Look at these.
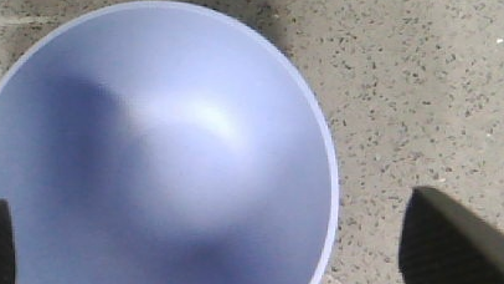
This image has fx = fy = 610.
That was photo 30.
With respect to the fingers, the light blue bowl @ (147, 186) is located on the left.
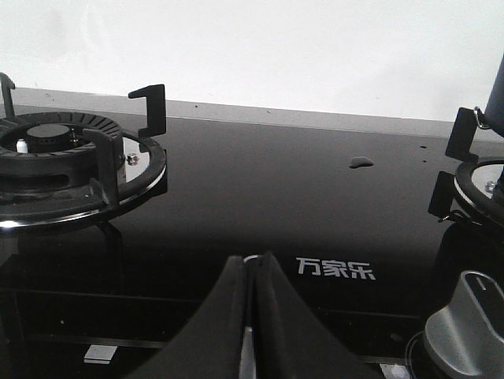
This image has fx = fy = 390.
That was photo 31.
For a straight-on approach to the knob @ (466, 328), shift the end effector ten centimetres right and six centimetres down.
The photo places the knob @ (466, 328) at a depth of eighteen centimetres.
